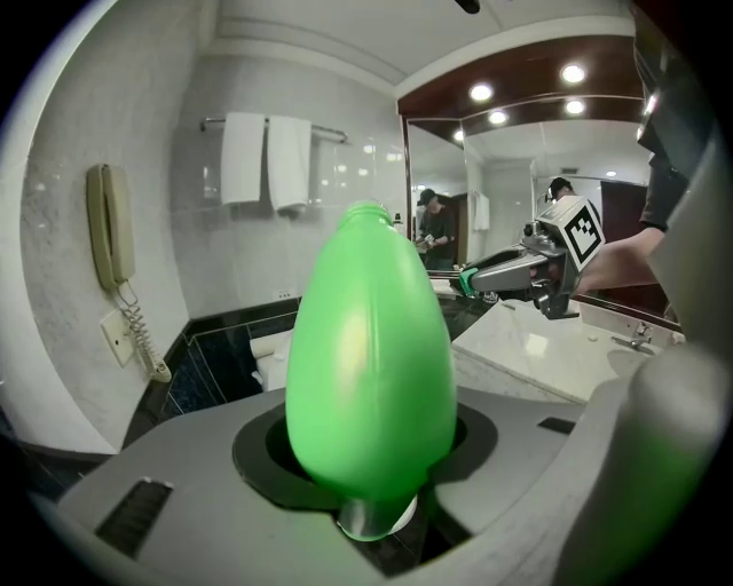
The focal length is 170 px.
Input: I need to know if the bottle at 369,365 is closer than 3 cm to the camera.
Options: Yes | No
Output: No
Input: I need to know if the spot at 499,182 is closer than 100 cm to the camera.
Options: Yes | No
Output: No
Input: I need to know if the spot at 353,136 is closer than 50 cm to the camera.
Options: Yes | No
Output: No
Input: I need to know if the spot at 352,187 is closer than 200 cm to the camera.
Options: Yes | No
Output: Yes
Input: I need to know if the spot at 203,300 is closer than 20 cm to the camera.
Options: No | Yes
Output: No
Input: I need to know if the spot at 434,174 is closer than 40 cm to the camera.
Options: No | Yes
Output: No
